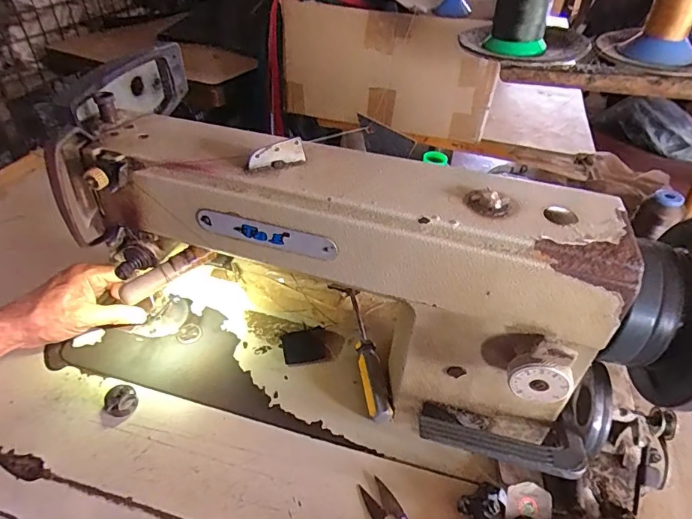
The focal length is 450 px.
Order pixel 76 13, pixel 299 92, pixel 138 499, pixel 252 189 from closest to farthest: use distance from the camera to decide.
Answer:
pixel 252 189, pixel 138 499, pixel 299 92, pixel 76 13

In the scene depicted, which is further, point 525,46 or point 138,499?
point 525,46

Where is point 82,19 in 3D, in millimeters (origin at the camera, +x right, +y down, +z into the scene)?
(-751, -683, 1281)

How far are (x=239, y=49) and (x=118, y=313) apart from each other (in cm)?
90.3

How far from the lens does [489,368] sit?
34.2cm

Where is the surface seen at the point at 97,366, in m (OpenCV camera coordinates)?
(-0.246, 0.106, 0.447)

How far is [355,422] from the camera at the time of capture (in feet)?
1.36

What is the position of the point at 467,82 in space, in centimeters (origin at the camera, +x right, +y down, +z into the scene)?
(20.9, -30.6, 77.4)

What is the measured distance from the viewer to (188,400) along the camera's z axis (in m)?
0.42

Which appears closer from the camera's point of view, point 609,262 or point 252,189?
point 609,262

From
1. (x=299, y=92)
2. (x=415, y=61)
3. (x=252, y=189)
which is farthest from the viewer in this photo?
(x=299, y=92)

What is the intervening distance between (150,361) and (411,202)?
316mm

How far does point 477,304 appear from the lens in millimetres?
306

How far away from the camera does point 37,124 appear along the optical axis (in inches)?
51.16

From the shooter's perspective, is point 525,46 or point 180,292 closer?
point 525,46

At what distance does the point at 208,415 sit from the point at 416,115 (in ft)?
2.12

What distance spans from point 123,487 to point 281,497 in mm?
127

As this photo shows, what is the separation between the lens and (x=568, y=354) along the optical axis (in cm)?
28.4

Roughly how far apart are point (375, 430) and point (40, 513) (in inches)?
11.07

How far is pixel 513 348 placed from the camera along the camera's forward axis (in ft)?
1.06

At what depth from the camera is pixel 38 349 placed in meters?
0.46

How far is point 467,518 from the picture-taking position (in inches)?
13.74

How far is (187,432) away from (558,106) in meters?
1.11
